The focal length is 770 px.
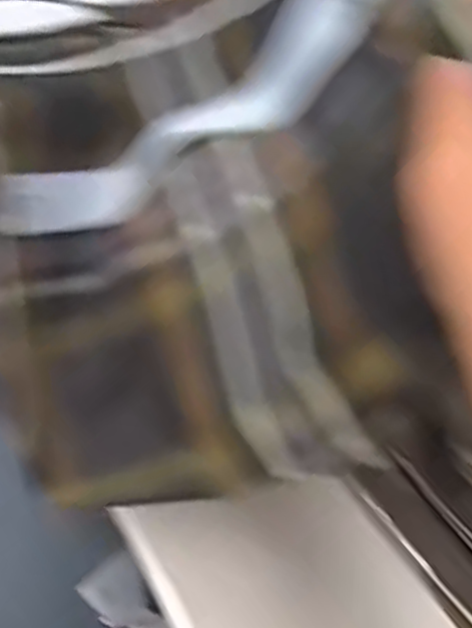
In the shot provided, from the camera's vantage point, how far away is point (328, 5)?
12.02 inches

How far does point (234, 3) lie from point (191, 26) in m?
0.022

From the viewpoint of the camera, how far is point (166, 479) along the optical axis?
1.025 feet

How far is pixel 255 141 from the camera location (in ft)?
1.085

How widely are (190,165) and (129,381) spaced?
0.098 meters

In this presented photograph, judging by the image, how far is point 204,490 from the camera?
311 millimetres

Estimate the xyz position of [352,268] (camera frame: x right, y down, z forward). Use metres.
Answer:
(0.041, -0.016, 0.290)

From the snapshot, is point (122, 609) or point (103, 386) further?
point (122, 609)

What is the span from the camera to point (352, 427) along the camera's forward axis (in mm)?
292

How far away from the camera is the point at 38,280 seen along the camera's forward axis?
0.312 metres

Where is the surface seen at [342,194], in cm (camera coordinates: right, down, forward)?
(3.9, -4.5, 30.4)

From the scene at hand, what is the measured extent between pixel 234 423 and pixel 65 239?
0.107 metres

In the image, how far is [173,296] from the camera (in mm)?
337

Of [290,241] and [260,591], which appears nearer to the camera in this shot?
[290,241]

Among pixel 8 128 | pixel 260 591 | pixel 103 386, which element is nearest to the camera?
pixel 8 128

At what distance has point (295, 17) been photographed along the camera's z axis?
315 mm

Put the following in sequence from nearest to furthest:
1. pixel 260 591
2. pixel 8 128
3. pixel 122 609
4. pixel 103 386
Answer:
pixel 8 128 → pixel 103 386 → pixel 260 591 → pixel 122 609

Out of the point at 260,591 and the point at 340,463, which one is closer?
the point at 340,463

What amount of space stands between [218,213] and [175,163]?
0.104ft

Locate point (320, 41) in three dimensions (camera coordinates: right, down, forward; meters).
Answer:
(0.032, -0.107, 0.313)

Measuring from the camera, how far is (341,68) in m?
0.313

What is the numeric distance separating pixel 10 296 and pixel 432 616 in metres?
0.274

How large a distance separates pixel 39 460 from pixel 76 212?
10.7 centimetres
